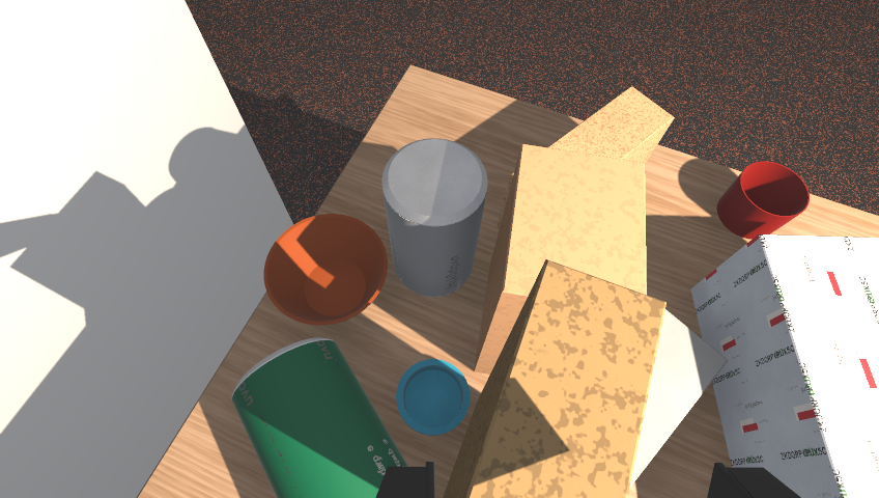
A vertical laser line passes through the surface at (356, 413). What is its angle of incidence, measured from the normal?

46°

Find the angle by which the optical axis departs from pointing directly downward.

27°

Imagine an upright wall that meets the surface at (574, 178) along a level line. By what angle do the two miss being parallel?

90°

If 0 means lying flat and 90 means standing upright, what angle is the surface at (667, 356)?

0°

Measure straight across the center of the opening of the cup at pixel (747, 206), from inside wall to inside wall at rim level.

53 millimeters

